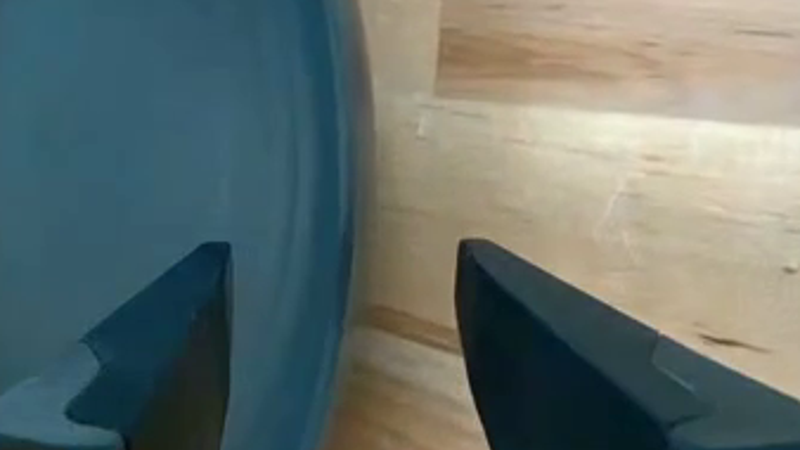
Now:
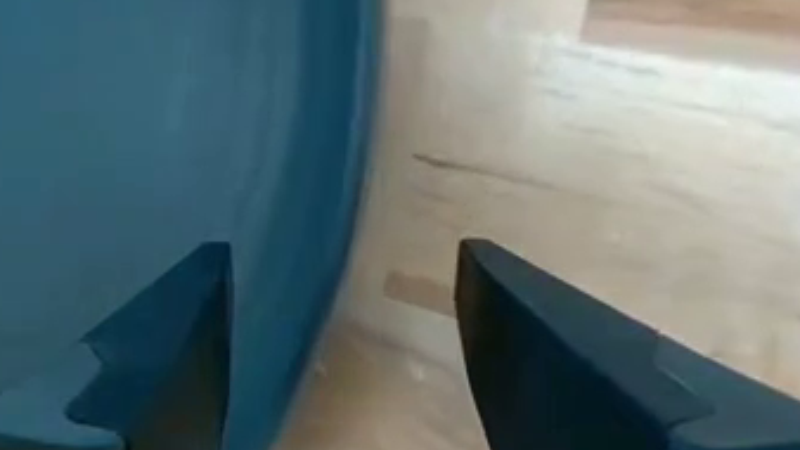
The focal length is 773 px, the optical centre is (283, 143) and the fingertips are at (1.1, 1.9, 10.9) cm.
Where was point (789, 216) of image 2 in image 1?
[591, 221]
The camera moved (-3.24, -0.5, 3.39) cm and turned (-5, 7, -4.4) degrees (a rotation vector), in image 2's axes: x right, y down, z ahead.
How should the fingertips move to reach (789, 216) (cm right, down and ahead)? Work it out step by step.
Match in image 1: (591, 221)
Lens distortion: small
Corrected for the turn = (591, 221) rotated by (5, -7, 4.4) degrees = (481, 170)
Disparity in x = 481 − 789 = -308 px
Pixels from centre = 481 − 283 = 198 px
Depth = (focal length × move right − pixels from centre × move ahead) ÷ disparity = (773 × (-3.24) − 198 × 3.39) ÷ (-308) = (-2504.52 − 671.22) ÷ (-308) = -3175.74 ÷ (-308) = 10.3 cm
Right of the camera = (x − centre x) × depth ÷ focal length = (789 − 283) × 10.3 ÷ 773 = 6.7 cm
Down from the camera = (y − centre y) × depth ÷ focal length = (216 − 143) × 10.3 ÷ 773 = 1.0 cm
Offset = (right, down, depth) − fingertips = (6.7, 1.0, 10.3) − (1.1, 1.9, 10.9) = (5.6, -0.9, -0.6) cm
Between the fingers? no
